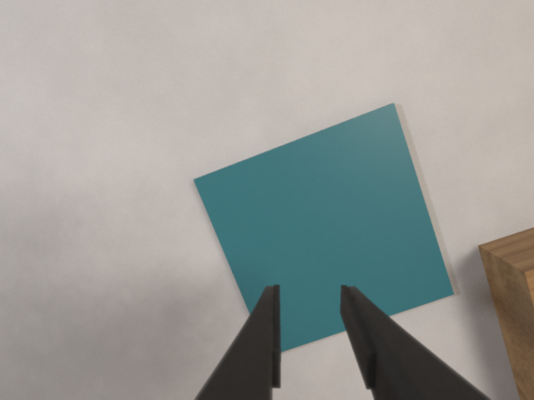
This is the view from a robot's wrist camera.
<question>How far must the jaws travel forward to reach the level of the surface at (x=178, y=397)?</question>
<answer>roughly 77 mm</answer>
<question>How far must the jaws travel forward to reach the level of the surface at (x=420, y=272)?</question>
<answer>roughly 73 mm</answer>
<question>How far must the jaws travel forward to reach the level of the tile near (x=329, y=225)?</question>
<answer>roughly 73 mm</answer>
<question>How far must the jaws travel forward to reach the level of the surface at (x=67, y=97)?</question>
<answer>roughly 75 mm</answer>
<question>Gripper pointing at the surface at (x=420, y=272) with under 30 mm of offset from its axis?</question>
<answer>no</answer>
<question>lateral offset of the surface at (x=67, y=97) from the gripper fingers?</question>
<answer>110 mm to the left</answer>
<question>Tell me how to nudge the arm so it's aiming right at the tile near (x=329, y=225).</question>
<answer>15 mm to the right, 5 mm up</answer>
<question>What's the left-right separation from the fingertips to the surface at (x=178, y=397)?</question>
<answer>64 mm to the left</answer>
